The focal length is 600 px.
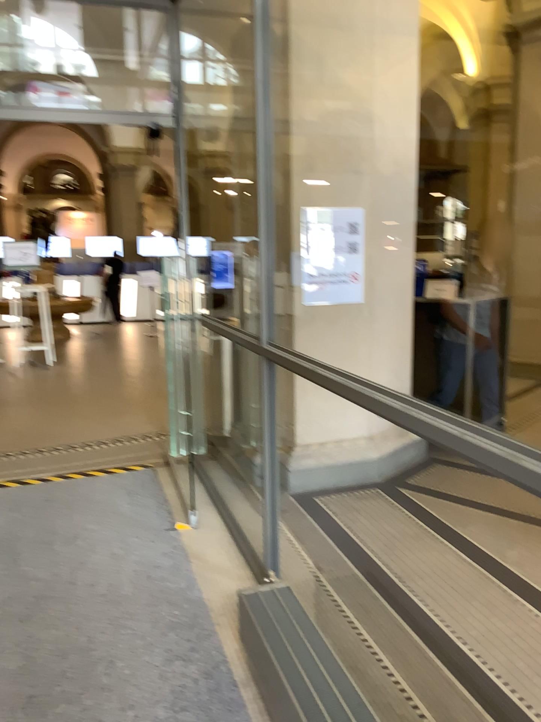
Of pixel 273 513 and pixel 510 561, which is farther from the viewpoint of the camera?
pixel 510 561

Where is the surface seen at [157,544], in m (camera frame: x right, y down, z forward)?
(-0.61, 0.99, 3.19)

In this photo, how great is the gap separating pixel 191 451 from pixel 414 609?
1.59m

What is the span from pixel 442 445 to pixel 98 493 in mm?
3115

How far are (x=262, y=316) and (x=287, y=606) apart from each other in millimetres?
1174

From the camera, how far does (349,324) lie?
157 inches

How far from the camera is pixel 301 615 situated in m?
2.04

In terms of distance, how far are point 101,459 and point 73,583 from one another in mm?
1794

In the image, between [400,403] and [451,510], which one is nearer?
[400,403]

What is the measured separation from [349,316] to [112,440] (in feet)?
7.30

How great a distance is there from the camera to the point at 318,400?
3.99 metres

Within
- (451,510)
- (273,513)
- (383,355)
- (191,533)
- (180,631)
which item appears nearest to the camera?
(180,631)

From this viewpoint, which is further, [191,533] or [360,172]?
[360,172]

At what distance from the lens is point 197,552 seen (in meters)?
3.09

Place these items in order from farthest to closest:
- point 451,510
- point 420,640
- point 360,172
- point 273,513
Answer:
point 360,172, point 451,510, point 273,513, point 420,640

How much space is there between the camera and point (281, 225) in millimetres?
3914

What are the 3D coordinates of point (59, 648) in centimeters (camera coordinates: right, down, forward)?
(-83, 114, 235)

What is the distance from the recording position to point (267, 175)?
3713 millimetres

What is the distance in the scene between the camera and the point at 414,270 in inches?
177

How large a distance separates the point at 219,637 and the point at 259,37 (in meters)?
3.41

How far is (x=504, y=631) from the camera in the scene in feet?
8.03

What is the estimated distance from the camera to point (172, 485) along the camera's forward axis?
380 cm

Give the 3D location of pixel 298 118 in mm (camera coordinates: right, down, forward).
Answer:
(167, -1483, 3699)
